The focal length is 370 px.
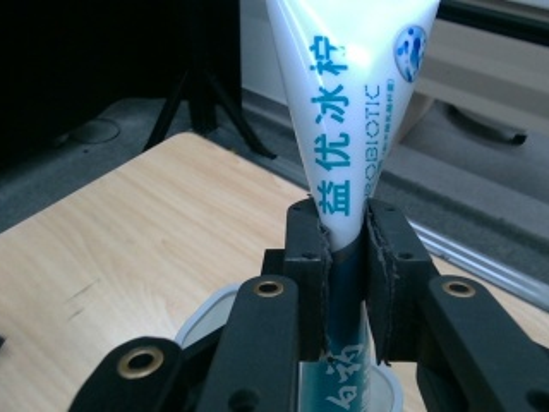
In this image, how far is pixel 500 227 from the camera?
4.109 feet

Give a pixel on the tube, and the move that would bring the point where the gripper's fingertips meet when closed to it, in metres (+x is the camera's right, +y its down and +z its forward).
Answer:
(349, 110), offset (-0.003, -0.027, -0.031)

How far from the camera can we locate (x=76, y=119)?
1483 mm

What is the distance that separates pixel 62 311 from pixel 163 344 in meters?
0.407

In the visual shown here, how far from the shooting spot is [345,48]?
76mm

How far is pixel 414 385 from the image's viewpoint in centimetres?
33.8

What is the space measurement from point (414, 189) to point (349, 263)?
141.1 cm

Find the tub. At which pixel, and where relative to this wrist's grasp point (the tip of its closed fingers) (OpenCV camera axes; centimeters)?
(203, 313), offset (-7.0, 7.1, 16.5)

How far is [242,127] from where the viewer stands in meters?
1.529

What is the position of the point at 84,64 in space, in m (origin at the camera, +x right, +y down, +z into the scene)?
(-0.664, -0.500, 1.376)

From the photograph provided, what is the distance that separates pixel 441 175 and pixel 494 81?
1.395 feet

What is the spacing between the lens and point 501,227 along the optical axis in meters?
1.252

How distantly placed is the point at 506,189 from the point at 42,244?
1.508m

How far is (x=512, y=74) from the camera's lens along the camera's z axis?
1.083 meters

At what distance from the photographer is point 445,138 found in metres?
1.629

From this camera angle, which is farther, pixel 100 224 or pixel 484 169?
pixel 484 169

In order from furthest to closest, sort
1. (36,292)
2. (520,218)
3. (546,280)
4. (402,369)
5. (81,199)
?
(520,218) → (546,280) → (81,199) → (36,292) → (402,369)

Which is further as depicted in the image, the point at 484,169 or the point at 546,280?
the point at 484,169

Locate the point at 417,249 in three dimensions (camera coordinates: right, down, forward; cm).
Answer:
(3.0, 0.9, 7.6)
